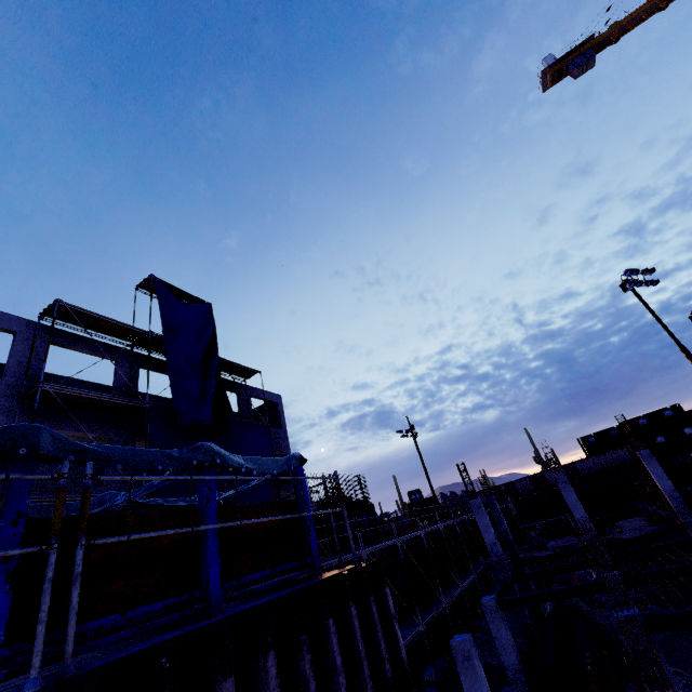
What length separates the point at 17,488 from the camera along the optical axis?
2.75m

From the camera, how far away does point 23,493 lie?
276 centimetres

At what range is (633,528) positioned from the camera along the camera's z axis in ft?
74.2

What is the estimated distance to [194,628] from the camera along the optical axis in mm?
3014

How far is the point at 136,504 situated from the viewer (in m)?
5.55

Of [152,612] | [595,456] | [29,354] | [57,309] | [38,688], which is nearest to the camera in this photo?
[38,688]

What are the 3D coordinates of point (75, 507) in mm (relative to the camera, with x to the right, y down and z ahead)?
(-3712, 2215, 4742)

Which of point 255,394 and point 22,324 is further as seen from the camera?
point 255,394

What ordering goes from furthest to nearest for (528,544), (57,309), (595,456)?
(595,456) > (528,544) > (57,309)

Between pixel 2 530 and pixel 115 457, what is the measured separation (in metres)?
0.94

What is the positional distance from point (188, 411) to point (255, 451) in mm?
5006

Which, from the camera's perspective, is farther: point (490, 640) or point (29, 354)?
point (490, 640)

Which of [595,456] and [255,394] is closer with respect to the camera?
[255,394]

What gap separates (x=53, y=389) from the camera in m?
12.9

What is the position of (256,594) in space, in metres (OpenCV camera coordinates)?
(-1.41, 3.92, 5.46)

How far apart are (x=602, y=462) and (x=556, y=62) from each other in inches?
2075

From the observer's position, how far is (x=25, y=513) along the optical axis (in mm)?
2719

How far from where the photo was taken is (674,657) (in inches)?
667

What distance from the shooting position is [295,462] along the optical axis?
5754mm

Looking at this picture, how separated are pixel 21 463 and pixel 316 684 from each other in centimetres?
353

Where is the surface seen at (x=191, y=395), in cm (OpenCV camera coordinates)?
(-781, 249, 1753)

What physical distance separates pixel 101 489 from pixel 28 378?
5.29 meters

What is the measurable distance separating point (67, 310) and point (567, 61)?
207ft
